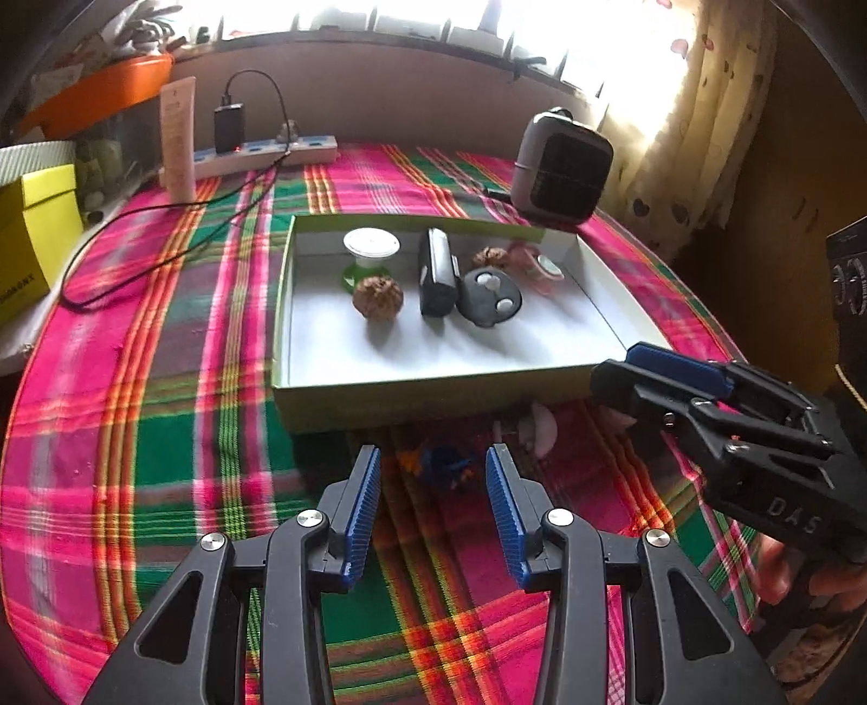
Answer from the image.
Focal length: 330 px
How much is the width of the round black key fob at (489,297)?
0.041 meters

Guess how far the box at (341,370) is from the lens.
0.167 meters

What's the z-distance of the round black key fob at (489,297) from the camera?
0.204 meters

